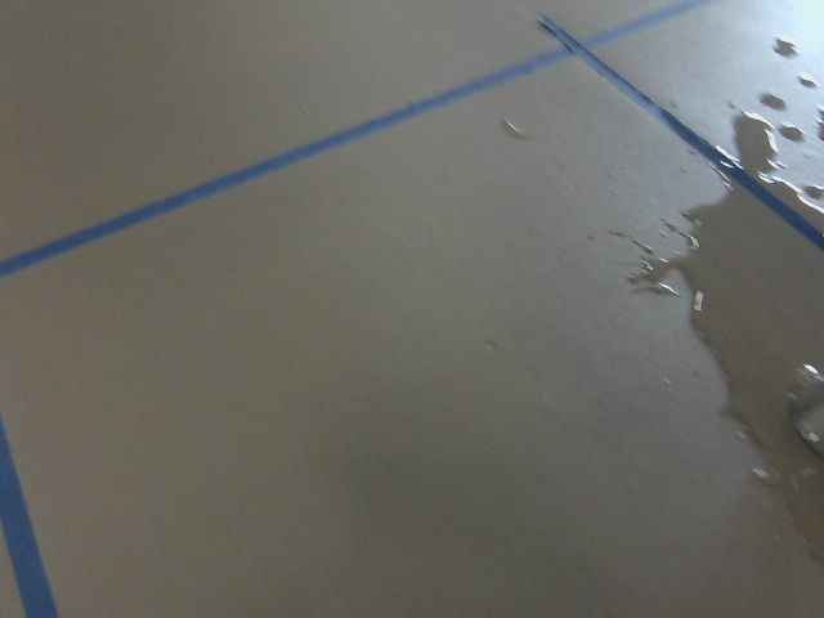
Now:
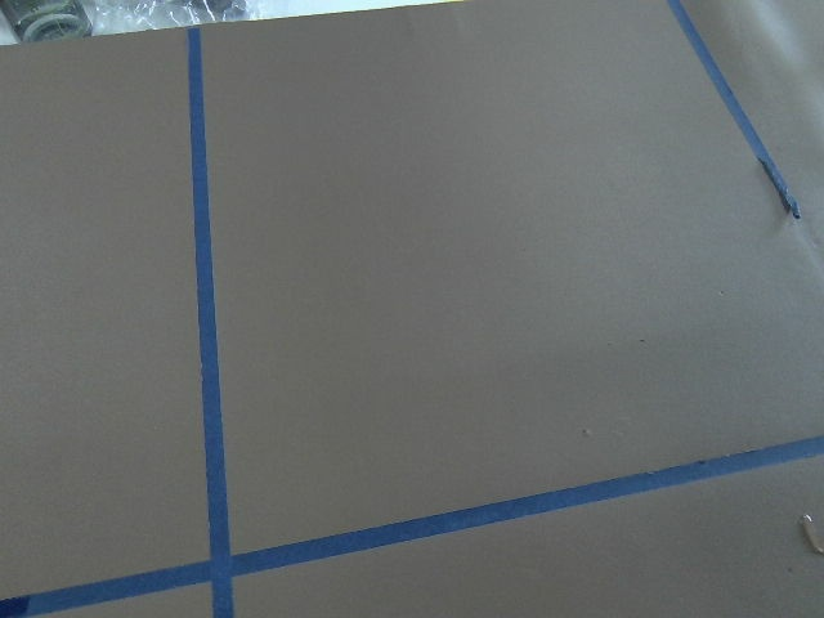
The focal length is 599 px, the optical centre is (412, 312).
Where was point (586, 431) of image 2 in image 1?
[310, 114]
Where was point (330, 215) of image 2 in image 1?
[36, 29]
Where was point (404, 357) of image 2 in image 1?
[128, 104]
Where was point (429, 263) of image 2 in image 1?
[141, 40]
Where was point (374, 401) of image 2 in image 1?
[102, 139]
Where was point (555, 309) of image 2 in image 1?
[266, 45]
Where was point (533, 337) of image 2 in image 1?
[249, 66]
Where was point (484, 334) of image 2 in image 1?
[203, 73]
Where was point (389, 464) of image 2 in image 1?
[125, 176]
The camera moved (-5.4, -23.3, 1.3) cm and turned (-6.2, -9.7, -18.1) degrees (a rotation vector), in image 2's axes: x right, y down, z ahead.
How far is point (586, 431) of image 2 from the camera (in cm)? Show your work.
In image 1: (310, 114)
Lens distortion: small
Corrected for the turn = (310, 114) rotated by (6.2, 9.7, 18.1) degrees = (488, 34)
Parallax in y = 34 - 431 = -397 px
Pixels from centre = 34 - 312 = -278 px
Depth = (focal length * move down - pixels from centre * move ahead) / parallax = (599 * (-23.3) - (-278) * 1.3) / (-397) = (-13956.7 - (-361.4)) / (-397) = -13595.3 / (-397) = 34.2 cm
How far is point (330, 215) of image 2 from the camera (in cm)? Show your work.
In image 1: (36, 29)
Lens distortion: small
Corrected for the turn = (36, 29) rotated by (6.2, 9.7, 18.1) degrees = (256, -118)
Parallax in y = -118 - 215 = -333 px
Pixels from centre = -118 - 312 = -430 px
Depth = (focal length * move down - pixels from centre * move ahead) / parallax = (599 * (-23.3) - (-430) * 1.3) / (-333) = (-13956.7 - (-559)) / (-333) = -13397.7 / (-333) = 40.2 cm
